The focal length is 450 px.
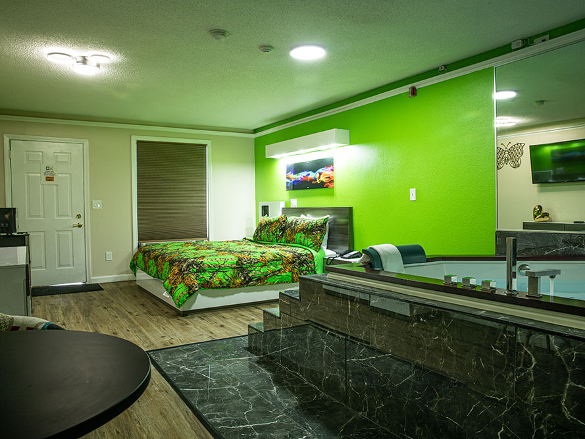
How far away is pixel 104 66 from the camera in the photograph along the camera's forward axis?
3886 millimetres

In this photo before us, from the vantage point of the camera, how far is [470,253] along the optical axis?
144 inches

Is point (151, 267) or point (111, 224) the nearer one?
point (151, 267)

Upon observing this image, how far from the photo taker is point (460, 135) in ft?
12.2

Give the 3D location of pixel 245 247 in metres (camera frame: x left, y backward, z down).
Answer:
(0.54, -5.15, 0.33)

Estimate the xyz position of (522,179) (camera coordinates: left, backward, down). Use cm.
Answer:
(-170, -325, -30)

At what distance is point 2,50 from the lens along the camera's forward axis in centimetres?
346

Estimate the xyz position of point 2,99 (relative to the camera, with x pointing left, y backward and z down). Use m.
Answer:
(3.24, -5.07, -1.34)

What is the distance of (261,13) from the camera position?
2822 mm

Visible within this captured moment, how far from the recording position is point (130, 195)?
6359 millimetres

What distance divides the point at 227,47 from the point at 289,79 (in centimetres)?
101

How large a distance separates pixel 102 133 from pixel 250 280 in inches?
128

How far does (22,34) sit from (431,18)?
2.79m

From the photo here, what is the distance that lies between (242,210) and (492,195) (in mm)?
4333

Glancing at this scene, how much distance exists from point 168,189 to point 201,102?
1863 mm

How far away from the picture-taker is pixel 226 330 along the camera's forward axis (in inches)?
149

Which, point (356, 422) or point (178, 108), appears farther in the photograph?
point (178, 108)

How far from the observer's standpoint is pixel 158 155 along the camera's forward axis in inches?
257

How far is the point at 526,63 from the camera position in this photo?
10.5ft

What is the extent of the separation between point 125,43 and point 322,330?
2.52 meters

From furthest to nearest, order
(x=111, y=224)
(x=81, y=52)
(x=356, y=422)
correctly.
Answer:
(x=111, y=224)
(x=81, y=52)
(x=356, y=422)

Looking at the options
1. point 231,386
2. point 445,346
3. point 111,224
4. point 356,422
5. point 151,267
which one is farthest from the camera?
point 111,224

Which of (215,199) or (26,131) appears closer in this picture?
(26,131)
